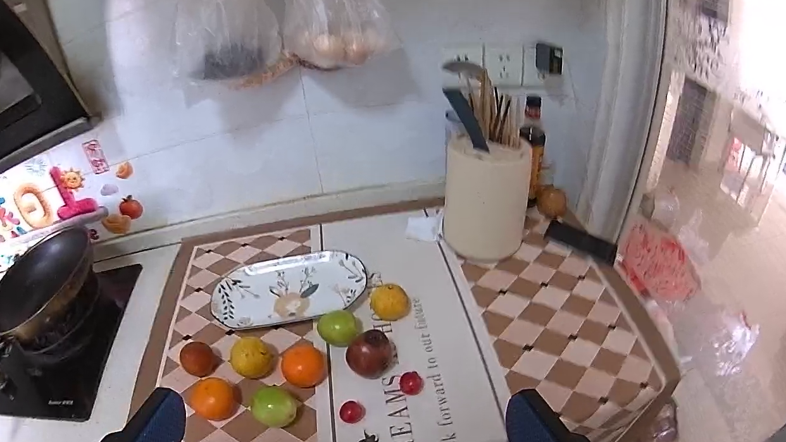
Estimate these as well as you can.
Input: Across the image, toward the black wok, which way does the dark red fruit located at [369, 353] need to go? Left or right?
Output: Left
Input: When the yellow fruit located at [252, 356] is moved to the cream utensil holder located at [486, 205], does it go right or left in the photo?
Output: Right
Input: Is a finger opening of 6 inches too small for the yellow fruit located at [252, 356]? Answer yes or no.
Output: No
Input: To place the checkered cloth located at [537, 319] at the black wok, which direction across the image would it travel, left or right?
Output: Left
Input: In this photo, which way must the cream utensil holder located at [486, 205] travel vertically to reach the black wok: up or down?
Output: Down
